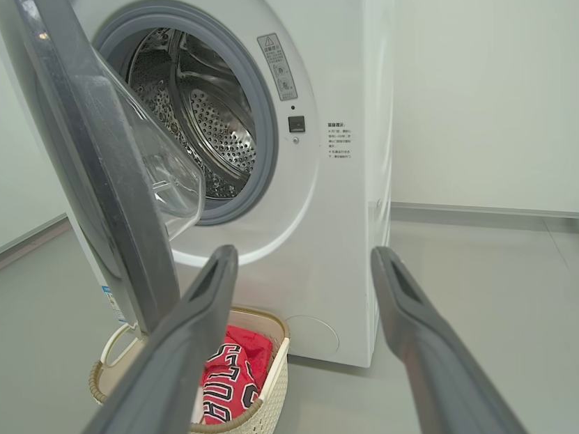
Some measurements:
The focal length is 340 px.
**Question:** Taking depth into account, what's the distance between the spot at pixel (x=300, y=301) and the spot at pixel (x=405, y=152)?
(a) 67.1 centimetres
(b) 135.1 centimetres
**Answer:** a

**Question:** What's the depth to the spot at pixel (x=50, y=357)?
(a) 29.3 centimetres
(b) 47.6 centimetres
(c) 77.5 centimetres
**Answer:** c

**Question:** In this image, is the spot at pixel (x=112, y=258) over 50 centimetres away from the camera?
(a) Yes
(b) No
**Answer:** b

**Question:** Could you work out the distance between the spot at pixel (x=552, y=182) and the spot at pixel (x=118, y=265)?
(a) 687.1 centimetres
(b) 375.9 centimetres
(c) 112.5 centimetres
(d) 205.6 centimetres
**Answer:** c

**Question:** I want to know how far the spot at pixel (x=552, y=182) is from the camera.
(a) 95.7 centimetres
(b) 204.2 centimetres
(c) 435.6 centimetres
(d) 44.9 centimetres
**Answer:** a

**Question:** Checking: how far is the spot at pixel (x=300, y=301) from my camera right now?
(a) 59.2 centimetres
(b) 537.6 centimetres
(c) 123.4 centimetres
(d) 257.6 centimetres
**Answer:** a

